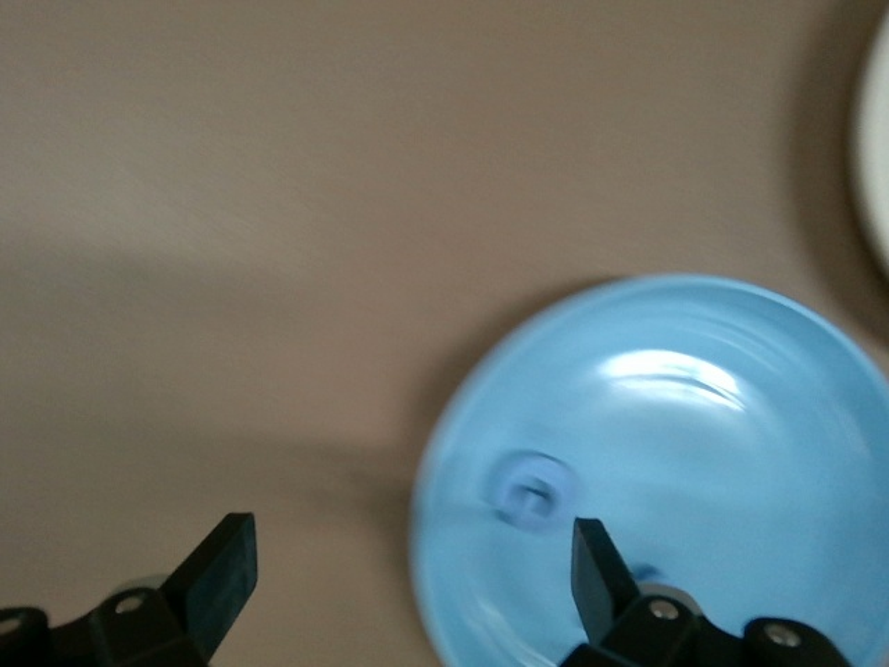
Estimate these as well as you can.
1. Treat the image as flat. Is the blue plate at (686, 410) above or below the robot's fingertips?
above
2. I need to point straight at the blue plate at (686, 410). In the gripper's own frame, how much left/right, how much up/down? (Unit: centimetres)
right 10.8 centimetres, then up 2.8 centimetres
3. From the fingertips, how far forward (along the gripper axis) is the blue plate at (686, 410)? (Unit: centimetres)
about 6.0 centimetres
